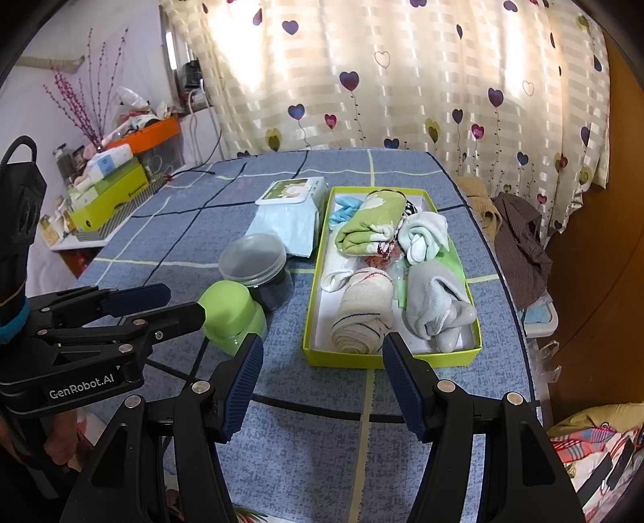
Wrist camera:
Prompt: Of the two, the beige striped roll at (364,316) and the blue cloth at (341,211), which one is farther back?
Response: The blue cloth.

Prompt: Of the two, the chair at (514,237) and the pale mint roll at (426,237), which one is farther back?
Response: The chair.

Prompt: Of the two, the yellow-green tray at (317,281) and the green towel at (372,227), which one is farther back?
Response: The yellow-green tray.

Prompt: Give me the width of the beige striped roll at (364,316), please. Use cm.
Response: Approx. 4.7 centimeters.

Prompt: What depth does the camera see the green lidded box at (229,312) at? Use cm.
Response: Approx. 19.0 centimeters.

